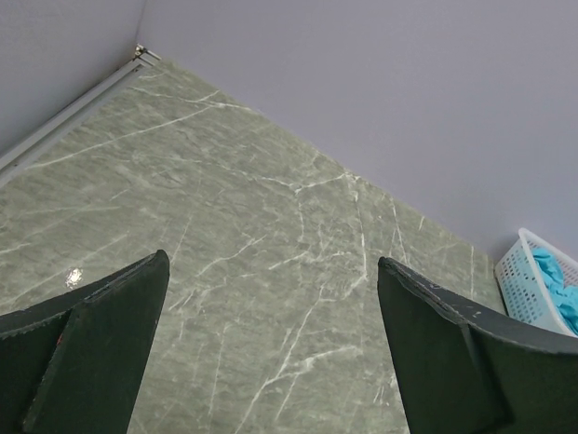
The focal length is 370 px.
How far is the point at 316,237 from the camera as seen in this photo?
585 millimetres

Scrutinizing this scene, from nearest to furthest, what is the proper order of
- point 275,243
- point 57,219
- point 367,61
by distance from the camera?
point 57,219, point 275,243, point 367,61

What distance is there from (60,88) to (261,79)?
331mm

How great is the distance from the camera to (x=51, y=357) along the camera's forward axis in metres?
0.076

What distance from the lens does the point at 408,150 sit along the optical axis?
0.723m

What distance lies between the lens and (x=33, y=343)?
0.070 metres

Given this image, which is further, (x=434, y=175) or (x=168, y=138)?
(x=434, y=175)

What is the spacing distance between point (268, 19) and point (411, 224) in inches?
18.80

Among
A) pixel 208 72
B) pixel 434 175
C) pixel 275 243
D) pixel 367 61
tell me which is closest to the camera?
pixel 275 243

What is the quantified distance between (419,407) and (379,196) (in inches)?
26.90

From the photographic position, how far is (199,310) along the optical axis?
407mm

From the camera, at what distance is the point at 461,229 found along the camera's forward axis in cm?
82.5

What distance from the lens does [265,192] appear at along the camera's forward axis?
58.7 cm

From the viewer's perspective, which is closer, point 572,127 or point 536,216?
point 572,127

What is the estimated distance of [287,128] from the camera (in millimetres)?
735

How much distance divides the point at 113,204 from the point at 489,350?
1.451 ft

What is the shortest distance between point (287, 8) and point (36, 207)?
0.476m

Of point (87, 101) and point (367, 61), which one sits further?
point (367, 61)

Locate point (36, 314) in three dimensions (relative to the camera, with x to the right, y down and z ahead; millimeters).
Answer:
(-59, 23, 84)

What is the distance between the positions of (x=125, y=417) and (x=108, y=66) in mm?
640

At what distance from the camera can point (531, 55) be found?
0.581 m

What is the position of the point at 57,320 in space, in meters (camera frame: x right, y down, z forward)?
(-0.051, 0.023, 0.079)

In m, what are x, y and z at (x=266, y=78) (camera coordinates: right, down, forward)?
(-0.041, -0.257, 0.677)
